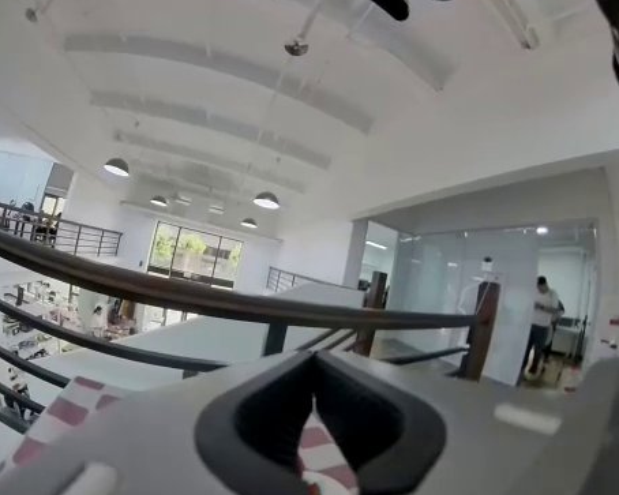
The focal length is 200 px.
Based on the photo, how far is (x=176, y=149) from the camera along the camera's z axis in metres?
3.99

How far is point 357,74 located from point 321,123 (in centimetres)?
115.1

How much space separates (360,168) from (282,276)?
3.07 meters

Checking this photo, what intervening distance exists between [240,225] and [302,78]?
3963 mm

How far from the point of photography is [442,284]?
3.62 metres

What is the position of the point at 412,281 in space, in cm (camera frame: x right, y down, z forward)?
(228.0, 75.2, 426.8)

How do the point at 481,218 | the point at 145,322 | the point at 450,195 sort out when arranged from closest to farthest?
the point at 450,195, the point at 481,218, the point at 145,322

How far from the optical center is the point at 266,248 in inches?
216.32

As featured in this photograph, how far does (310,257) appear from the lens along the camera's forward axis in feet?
15.60

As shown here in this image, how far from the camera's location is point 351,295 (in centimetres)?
252.3

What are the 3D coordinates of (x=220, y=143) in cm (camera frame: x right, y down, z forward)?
(-190.1, -222.3, 393.9)

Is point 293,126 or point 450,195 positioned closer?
point 450,195

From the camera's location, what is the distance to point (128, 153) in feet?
12.64

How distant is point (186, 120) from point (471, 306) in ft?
20.02

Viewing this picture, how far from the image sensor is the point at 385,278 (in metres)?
2.61

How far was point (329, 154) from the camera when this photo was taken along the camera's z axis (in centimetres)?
415.4

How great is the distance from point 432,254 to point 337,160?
2.84m

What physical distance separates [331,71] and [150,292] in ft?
10.53

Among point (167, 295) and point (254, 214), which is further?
point (254, 214)

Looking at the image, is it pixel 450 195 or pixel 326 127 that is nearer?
pixel 450 195

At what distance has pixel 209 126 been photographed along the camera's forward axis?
335.2 centimetres

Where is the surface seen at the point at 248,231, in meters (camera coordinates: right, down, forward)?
(-1.662, -0.452, 5.513)

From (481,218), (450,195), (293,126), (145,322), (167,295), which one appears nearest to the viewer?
(167,295)
